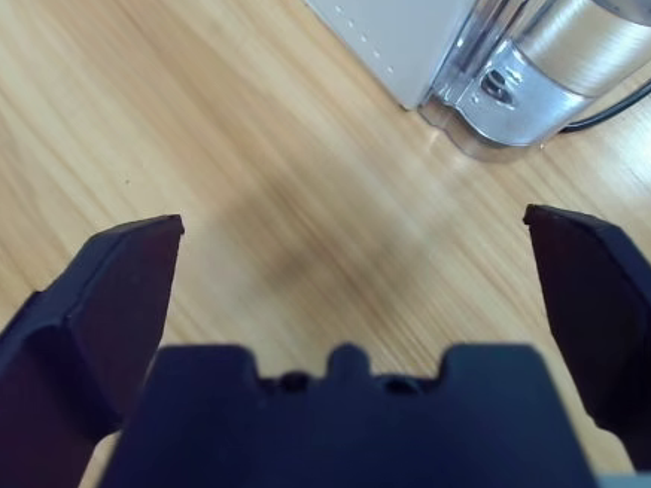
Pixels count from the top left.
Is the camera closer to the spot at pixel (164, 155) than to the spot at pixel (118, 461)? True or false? false
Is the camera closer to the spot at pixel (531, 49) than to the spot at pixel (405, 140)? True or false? true
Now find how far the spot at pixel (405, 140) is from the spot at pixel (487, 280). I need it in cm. ~9.7 cm
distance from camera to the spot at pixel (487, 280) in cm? ~25.2 cm
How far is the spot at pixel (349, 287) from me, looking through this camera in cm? ~24.5 cm
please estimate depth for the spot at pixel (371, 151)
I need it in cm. ~26.4 cm
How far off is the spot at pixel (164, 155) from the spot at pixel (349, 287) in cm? ~12.8 cm
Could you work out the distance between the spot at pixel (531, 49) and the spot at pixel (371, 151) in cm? ~10.5 cm
